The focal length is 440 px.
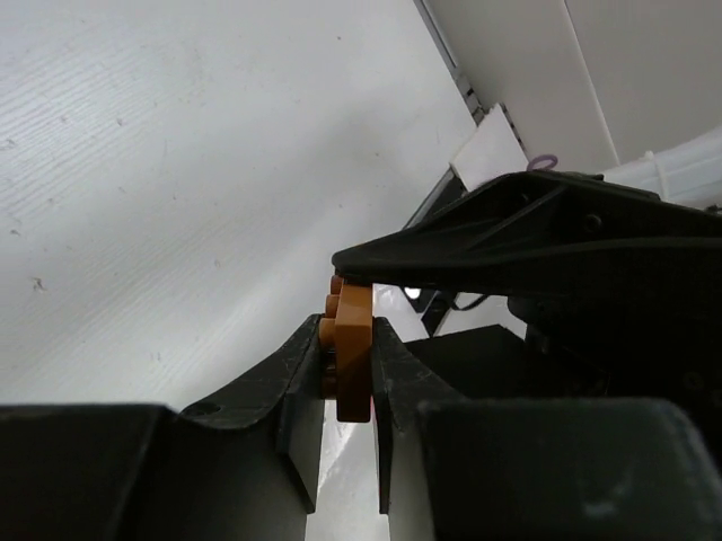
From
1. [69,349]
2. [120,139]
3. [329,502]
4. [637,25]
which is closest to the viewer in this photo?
[69,349]

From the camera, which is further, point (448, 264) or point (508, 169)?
point (508, 169)

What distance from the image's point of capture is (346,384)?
123 mm

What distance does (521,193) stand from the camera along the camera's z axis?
16.1 cm

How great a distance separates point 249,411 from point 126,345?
277 millimetres

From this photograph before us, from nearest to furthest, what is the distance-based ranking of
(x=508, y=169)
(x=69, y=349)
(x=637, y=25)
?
1. (x=69, y=349)
2. (x=637, y=25)
3. (x=508, y=169)

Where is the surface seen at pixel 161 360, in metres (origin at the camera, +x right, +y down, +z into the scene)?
(-0.148, 0.061, 0.320)

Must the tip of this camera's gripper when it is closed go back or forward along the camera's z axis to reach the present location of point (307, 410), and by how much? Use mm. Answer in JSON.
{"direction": "back", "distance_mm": 58}

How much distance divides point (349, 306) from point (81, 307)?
0.246 meters

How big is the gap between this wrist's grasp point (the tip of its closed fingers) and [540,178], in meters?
0.084

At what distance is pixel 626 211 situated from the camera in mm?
129

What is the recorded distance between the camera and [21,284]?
0.269 metres

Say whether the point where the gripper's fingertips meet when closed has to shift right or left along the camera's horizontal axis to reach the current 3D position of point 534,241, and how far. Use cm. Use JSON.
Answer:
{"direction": "right", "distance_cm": 6.1}

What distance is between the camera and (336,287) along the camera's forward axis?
0.472 ft

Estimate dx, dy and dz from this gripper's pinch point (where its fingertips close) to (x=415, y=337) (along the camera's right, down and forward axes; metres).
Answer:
(0.065, 0.054, 0.364)

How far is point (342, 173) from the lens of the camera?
0.463 metres

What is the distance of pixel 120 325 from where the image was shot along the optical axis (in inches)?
11.95

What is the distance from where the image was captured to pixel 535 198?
0.158 meters

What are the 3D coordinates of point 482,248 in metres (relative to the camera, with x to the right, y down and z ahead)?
(0.036, -0.009, 0.136)

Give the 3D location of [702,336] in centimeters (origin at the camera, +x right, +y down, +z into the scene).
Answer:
(9.2, 1.6, 11.8)

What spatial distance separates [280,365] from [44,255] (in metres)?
0.260

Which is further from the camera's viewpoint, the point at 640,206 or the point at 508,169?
the point at 508,169

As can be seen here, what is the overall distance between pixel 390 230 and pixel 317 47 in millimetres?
208

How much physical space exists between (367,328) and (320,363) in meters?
0.016

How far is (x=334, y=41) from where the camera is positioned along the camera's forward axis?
0.476 m

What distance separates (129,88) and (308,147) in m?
0.163
